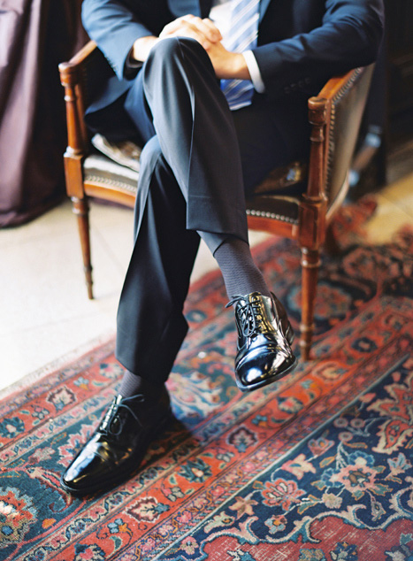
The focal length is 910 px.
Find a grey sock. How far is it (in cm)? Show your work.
Pixel: (240, 269)
Endpoints: (224, 242), (265, 295)
Span in pixels = sqrt((265 - 224)^2 + (295 - 242)^2) = 67 px
Real span: about 12.1 cm
Depth = focal length * real span / span in pixels = 910 * 12.1 / 67 = 164.3 cm
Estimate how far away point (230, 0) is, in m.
1.90
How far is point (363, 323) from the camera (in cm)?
205.8
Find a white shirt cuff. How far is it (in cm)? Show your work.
Pixel: (254, 72)
Endpoints: (247, 50), (262, 93)
Span in pixels = sqrt((262 - 247)^2 + (93 - 50)^2) = 46 px
Real span: about 8.6 cm
Depth = focal length * real span / span in pixels = 910 * 8.6 / 46 = 170.1 cm
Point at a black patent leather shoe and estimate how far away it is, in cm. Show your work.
Pixel: (117, 443)
Endpoints: (72, 493), (166, 391)
Span in pixels = sqrt((166 - 72)^2 + (493 - 391)^2) = 139 px
Real span: about 25.7 cm
Depth = focal length * real span / span in pixels = 910 * 25.7 / 139 = 168.3 cm
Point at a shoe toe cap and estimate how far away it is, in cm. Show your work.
Pixel: (263, 367)
Endpoints: (236, 379), (294, 356)
Span in pixels = sqrt((294 - 236)^2 + (379 - 356)^2) = 62 px
Real span: about 10.4 cm
Depth = focal length * real span / span in pixels = 910 * 10.4 / 62 = 152.6 cm
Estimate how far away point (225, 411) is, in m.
1.84
